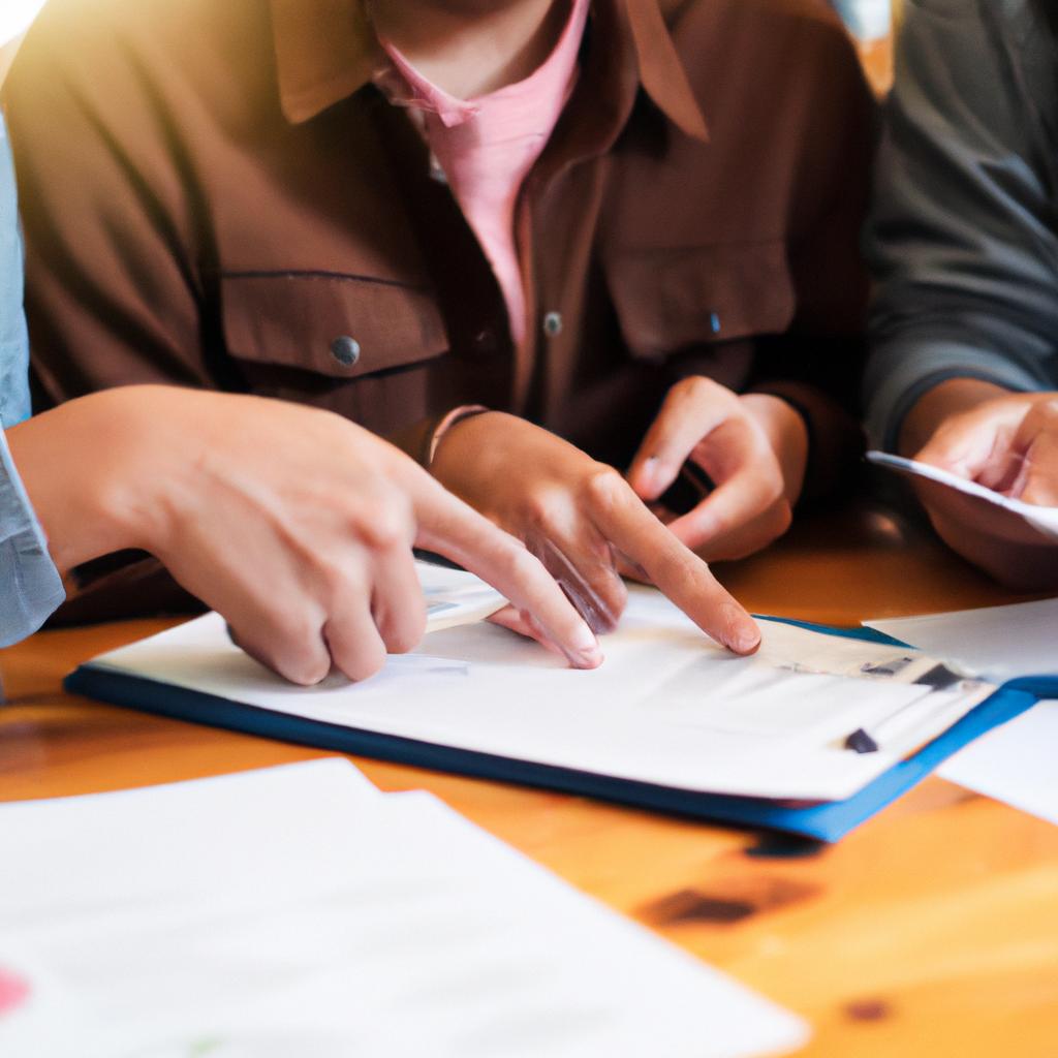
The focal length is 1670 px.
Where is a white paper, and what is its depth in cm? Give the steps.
Location: (615, 701)
Endpoints: (94, 662), (970, 707)
Apparent size = sqrt((970 - 94)**2 + (707 - 662)**2) = 877 px
Real size ~ 29.5 cm
Distance = focal length * real size / apparent size = 1670 * 29.5 / 877 = 56.2 cm
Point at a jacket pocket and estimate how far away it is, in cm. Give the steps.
Location: (329, 322)
Endpoints: (221, 312), (445, 336)
Apparent size = sqrt((445 - 221)**2 + (336 - 312)**2) = 225 px
Real size ~ 11.9 cm
Distance = focal length * real size / apparent size = 1670 * 11.9 / 225 = 88.3 cm
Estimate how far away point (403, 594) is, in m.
0.582
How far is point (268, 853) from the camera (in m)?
0.465
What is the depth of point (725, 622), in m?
0.610
